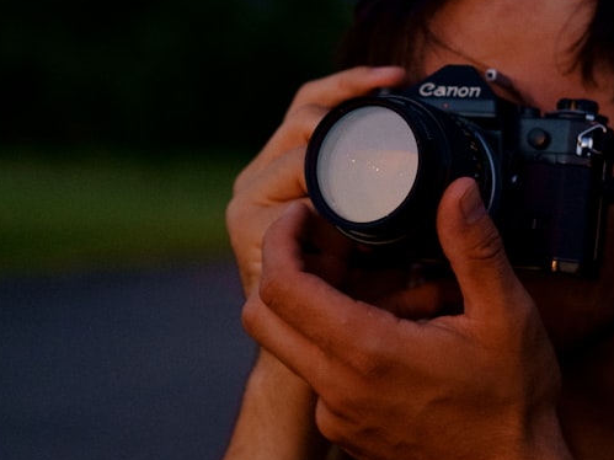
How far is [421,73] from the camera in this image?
185 cm

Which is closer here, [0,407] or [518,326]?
[518,326]

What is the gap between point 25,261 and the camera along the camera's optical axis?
1345 cm

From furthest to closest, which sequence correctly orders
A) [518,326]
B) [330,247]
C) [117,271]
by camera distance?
[117,271] > [330,247] > [518,326]

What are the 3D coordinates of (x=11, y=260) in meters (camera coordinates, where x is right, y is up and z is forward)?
(-3.40, -0.34, 13.49)

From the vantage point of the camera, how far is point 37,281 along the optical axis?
11971 millimetres

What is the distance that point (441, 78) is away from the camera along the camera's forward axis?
1.65 m

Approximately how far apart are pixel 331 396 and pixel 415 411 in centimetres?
11

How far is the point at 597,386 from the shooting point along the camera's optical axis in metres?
1.78

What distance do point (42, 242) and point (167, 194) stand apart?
44.0 ft

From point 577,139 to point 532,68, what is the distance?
0.62 ft

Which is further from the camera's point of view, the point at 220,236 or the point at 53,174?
the point at 53,174

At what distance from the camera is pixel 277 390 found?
167cm

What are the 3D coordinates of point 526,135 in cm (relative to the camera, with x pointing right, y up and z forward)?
(32, 14, 165)

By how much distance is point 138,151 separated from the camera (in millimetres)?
45311

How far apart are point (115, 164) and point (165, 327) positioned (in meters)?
36.3

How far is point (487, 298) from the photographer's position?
4.17 feet

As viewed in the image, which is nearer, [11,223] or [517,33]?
[517,33]

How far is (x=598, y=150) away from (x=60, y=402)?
18.8ft

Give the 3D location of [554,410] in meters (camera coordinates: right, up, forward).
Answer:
(0.29, -0.21, 1.35)

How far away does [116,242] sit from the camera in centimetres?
1612

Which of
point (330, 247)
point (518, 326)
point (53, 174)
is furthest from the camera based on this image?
point (53, 174)

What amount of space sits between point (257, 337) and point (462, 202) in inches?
13.5
